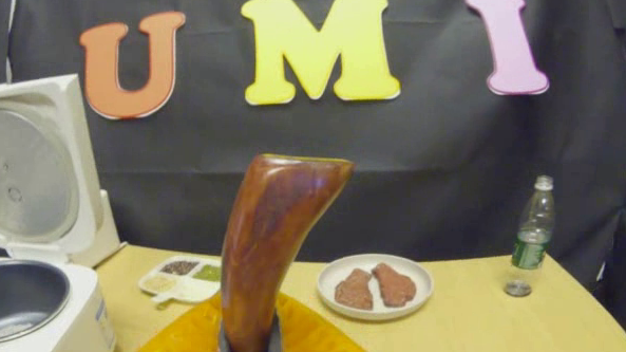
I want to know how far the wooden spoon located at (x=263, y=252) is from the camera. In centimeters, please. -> 9.4 cm.
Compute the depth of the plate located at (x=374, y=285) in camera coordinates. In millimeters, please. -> 572 mm.
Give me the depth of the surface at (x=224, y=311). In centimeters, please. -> 10.0 cm.
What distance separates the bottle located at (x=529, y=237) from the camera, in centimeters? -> 46.2 cm.
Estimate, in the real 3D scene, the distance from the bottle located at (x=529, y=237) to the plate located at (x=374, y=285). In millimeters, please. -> 287 mm.
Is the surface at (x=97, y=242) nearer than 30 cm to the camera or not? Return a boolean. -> False
